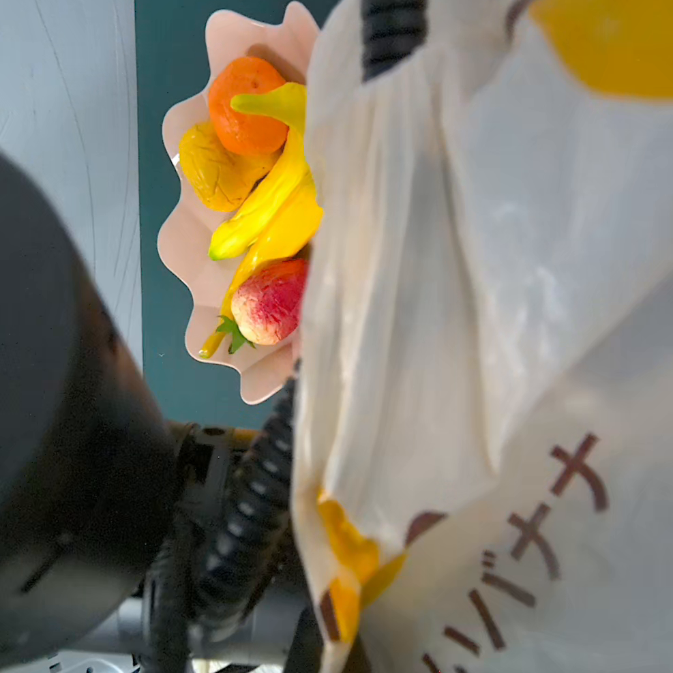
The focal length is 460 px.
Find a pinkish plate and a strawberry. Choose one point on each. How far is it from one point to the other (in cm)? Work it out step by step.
Pinkish plate: at (208, 290), depth ≈ 43.7 cm
Strawberry: at (274, 303), depth ≈ 36.1 cm
Offset in the image plane ≈ 7.2 cm
Depth offset = 43.7 - 36.1 = 7.6 cm
Total distance = sqrt(offset in the image plane^2 + depth offset^2) = sqrt(7.2^2 + 7.6^2) = 10.5 cm
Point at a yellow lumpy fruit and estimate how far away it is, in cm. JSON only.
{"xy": [215, 168], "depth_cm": 36.4}
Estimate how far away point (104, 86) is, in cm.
56.3
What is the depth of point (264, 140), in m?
0.350
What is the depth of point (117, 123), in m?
0.591
